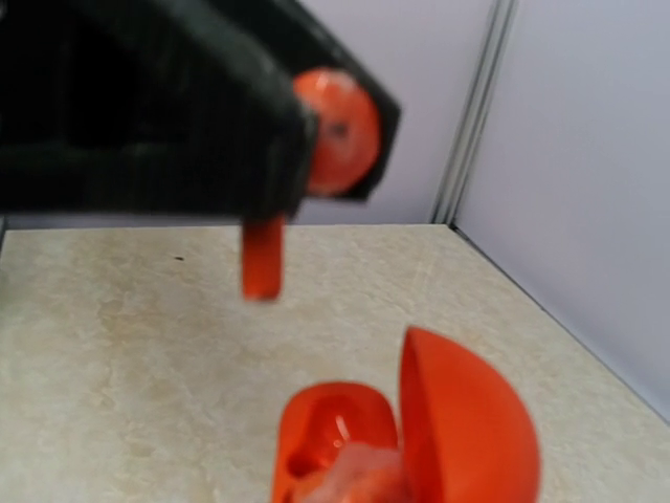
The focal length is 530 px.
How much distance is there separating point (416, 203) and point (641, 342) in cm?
46.7

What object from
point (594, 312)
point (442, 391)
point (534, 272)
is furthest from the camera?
point (534, 272)

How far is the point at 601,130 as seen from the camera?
683 millimetres

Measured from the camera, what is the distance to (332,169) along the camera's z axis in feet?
0.218

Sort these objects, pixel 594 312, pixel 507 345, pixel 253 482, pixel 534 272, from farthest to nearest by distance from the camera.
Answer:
1. pixel 534 272
2. pixel 594 312
3. pixel 507 345
4. pixel 253 482

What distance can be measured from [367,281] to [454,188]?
0.339 metres

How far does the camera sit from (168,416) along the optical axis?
1.452 feet

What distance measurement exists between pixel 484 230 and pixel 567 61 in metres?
0.319

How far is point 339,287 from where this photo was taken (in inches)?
27.04

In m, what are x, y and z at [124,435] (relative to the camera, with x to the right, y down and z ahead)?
(-0.170, 0.151, 0.413)

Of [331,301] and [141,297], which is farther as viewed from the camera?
[331,301]

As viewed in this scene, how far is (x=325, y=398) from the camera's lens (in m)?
0.089

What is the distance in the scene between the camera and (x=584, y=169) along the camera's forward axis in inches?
28.05

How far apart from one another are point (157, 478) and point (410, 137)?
2.241 feet

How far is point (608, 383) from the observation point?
24.05 inches

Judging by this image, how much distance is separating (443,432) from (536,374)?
23.41 inches

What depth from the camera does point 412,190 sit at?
952 millimetres

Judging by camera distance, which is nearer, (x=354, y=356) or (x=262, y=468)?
(x=262, y=468)

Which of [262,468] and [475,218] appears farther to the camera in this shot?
[475,218]

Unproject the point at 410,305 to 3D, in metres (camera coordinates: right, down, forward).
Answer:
(0.105, 0.069, 0.684)

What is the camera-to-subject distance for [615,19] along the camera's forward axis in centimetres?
64.4

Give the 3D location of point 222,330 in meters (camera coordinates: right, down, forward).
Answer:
(-0.115, 0.084, 0.561)
